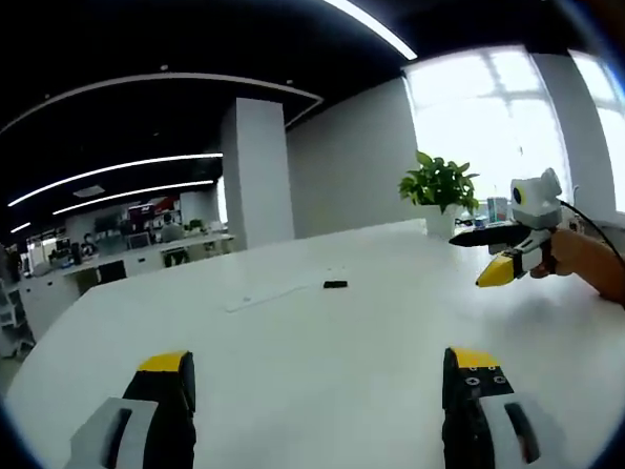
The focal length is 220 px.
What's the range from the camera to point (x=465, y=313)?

Maybe 0.22m.

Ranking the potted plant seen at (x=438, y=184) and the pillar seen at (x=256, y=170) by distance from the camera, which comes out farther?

Farther: the pillar

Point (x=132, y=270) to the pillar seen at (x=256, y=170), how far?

1.76m or so.

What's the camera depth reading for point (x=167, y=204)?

The depth is 4.73m.

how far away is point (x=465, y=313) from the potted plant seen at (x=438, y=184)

Looks like 0.71m.

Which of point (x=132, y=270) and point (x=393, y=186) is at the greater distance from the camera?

Point (x=393, y=186) is deeper.

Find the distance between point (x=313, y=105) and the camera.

2.97m.

